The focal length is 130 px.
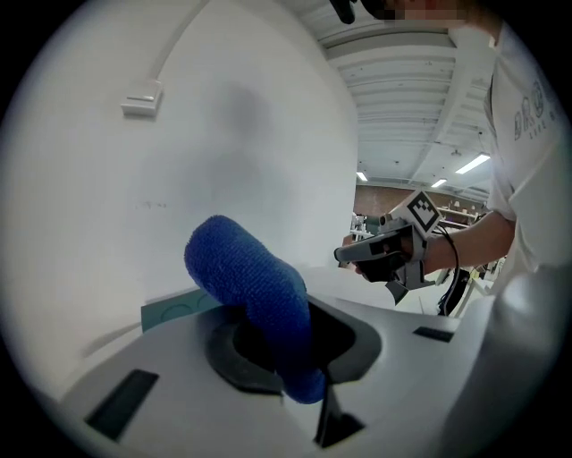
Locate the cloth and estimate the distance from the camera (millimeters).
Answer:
[256, 286], 62 millimeters

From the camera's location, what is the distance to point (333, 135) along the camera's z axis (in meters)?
0.94

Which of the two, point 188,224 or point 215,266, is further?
point 188,224

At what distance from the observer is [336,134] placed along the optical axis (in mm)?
976

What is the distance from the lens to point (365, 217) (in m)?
3.47

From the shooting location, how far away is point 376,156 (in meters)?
2.96

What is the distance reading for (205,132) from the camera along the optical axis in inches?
11.96

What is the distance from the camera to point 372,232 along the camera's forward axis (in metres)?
3.17

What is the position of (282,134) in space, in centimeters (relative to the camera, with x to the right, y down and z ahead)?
(-1.8, -41.0, 53.2)

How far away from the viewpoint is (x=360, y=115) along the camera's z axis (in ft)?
5.39

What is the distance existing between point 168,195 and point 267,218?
0.36 metres

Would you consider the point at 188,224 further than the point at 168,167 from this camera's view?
Yes

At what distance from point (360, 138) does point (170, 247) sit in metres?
3.36

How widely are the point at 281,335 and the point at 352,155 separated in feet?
5.86

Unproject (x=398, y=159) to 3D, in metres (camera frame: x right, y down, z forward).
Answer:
(2.947, -1.779, 2.752)

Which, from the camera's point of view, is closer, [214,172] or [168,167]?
[168,167]

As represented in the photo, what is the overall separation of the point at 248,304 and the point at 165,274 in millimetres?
394

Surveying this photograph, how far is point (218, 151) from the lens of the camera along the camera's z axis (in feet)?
1.15
